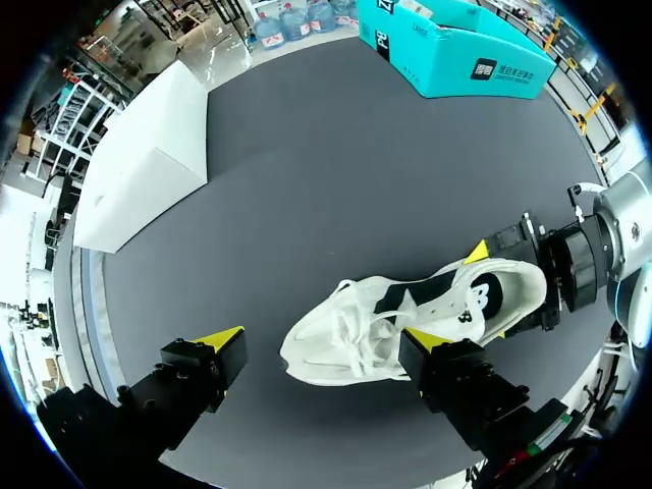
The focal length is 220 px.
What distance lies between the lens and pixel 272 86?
1.111ft

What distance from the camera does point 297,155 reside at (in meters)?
0.30

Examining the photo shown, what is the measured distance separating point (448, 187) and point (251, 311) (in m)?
0.33

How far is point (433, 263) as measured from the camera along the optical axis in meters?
0.25

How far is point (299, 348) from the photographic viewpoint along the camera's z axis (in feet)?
0.67

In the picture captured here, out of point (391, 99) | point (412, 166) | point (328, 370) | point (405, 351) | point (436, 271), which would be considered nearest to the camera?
point (405, 351)

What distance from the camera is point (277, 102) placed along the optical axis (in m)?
0.33

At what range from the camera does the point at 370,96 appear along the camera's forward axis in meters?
0.30

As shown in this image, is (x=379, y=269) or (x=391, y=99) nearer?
(x=379, y=269)

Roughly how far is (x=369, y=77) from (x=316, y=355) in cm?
45.2

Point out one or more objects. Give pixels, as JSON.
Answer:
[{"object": "white box", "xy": [143, 157]}]

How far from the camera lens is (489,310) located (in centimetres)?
19.0

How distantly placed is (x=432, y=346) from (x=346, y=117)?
33.6cm

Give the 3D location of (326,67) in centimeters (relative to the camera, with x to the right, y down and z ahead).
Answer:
(0.5, -37.4, 32.6)

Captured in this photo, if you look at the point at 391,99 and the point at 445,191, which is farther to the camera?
the point at 391,99

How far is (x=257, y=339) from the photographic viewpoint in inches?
10.65

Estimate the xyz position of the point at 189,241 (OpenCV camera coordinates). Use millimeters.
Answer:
(-227, -13, 314)

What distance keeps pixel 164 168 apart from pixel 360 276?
12.63 inches
